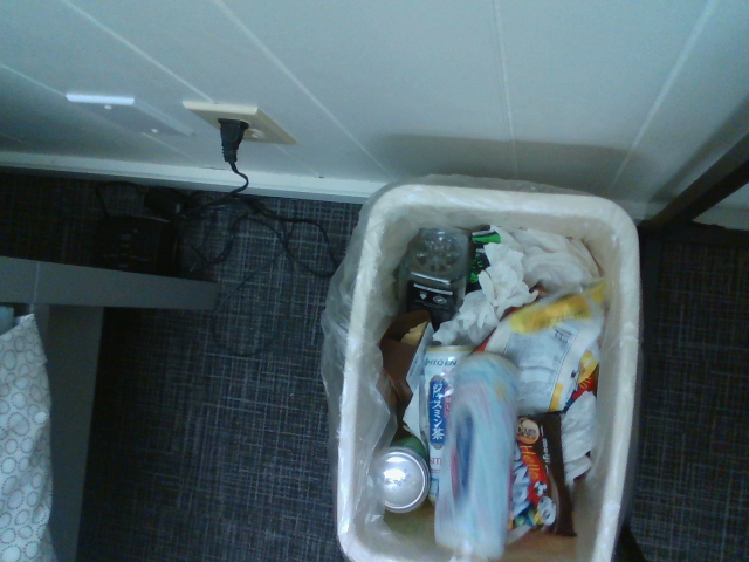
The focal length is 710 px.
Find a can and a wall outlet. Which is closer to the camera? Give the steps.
Can: at (405, 481), depth ≈ 69.3 cm
Wall outlet: at (272, 131), depth ≈ 76.3 cm
Compare the depths: 69.3 < 76.3
Closer to the camera: can
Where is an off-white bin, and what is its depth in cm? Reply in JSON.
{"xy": [503, 193], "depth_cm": 64.8}
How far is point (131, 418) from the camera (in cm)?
110.9
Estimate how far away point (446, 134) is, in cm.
69.4
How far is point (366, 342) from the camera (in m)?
0.66
